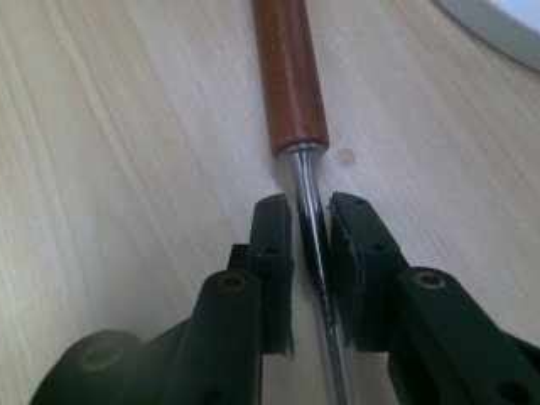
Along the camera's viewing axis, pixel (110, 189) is 12 cm out.
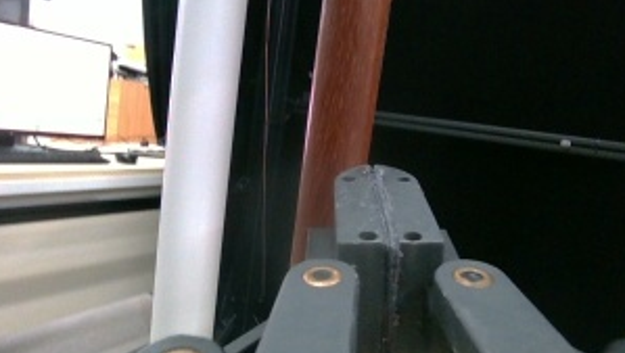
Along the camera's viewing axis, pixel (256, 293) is 153 cm out.
